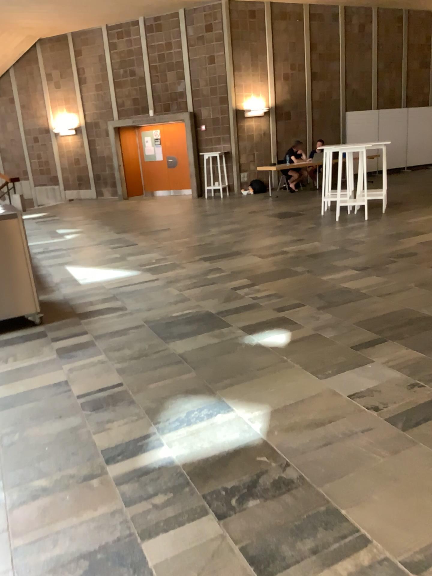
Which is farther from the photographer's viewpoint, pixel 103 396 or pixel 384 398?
pixel 103 396

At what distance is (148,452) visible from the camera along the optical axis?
93.7 inches

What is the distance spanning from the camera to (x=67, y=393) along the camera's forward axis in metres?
3.04

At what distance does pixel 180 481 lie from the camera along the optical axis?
2.15 meters

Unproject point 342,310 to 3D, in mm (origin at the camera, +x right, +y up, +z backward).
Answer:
(1063, -241, -4008)

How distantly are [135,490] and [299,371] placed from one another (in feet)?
4.44

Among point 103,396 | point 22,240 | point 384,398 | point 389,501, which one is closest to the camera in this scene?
point 389,501

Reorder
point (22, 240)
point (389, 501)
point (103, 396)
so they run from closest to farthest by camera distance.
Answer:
point (389, 501), point (103, 396), point (22, 240)

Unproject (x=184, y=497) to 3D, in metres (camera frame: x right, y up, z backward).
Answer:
(-0.13, -0.93, -2.06)

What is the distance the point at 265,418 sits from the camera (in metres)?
2.58

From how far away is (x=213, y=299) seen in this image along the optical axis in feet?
15.0

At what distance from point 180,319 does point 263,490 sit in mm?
2220

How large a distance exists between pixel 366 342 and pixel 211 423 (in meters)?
1.39

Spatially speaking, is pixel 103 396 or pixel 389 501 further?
pixel 103 396

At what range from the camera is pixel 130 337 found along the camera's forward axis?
385 centimetres

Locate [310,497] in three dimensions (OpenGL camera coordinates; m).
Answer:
(0.40, -0.90, -2.00)

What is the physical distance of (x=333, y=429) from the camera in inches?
95.7

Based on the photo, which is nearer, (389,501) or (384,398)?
(389,501)

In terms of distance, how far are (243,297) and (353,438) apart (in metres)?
2.34

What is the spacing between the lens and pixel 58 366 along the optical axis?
135 inches

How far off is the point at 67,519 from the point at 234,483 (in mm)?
715

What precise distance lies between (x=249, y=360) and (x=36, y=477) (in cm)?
154

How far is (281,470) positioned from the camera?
2.17 metres
